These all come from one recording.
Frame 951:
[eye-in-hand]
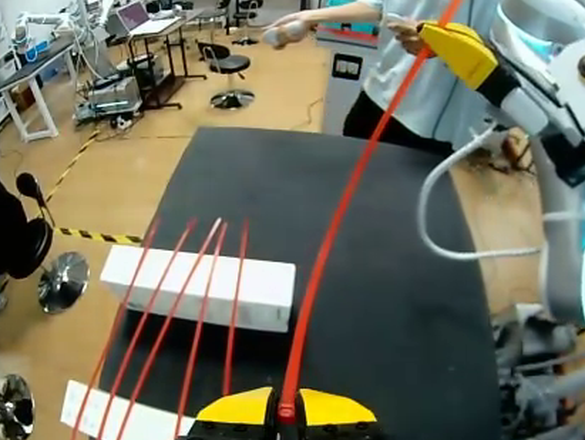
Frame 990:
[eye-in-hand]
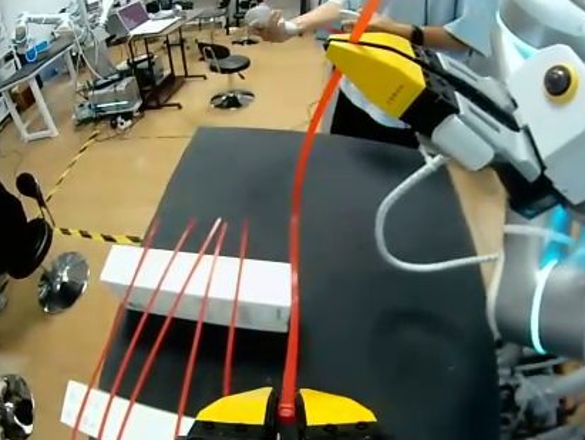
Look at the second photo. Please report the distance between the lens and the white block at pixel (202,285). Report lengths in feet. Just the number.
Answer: 1.2
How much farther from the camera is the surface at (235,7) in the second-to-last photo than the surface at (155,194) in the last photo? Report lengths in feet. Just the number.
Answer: 5.5
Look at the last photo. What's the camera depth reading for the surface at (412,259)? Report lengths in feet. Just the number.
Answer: 1.8
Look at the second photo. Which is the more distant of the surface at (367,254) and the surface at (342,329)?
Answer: surface at (367,254)
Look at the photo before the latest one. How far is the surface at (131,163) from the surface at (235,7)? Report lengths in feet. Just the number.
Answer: 9.8
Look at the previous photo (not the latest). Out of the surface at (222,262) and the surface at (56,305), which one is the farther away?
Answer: surface at (56,305)
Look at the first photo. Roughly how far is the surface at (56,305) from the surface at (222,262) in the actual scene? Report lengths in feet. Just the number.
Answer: 4.7
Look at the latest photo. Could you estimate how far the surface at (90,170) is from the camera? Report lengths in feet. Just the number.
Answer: 6.1
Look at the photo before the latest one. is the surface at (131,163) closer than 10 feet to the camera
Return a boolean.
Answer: True
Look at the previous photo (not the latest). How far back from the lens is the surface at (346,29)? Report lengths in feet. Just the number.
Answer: 5.0
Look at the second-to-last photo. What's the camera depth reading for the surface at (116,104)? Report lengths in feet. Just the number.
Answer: 6.9
